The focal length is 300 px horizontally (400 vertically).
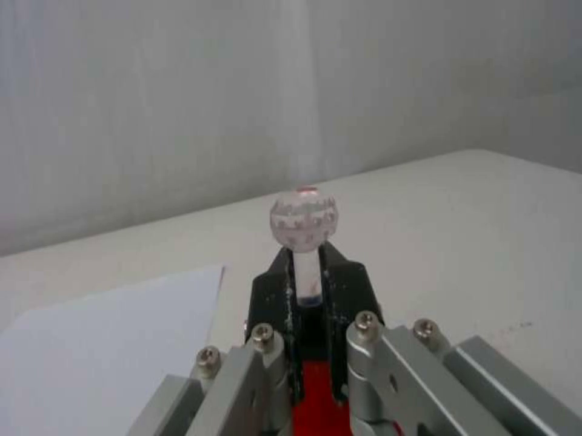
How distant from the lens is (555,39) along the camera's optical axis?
42.6cm

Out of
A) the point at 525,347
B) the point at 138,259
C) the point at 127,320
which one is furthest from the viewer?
the point at 138,259

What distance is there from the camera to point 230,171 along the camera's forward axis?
1.453 feet

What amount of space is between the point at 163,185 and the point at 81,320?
0.215 m

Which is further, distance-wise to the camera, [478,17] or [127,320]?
[478,17]

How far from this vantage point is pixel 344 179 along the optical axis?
44.6cm

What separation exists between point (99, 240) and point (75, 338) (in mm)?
216

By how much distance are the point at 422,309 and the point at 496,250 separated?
8.5cm

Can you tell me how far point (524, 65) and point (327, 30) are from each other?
0.299m

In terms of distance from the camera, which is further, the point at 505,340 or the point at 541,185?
the point at 541,185

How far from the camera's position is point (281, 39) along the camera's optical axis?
403mm

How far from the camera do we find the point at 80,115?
40.9 cm

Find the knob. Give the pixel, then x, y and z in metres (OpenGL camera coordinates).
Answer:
[304, 221], at (0.005, 0.000, -0.111)

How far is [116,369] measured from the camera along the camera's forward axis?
0.198 metres

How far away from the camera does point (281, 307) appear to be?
0.315ft

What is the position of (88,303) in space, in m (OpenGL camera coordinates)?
(-0.192, -0.059, -0.276)

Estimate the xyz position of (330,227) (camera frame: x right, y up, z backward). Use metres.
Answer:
(0.015, -0.002, -0.112)

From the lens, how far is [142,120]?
417 millimetres
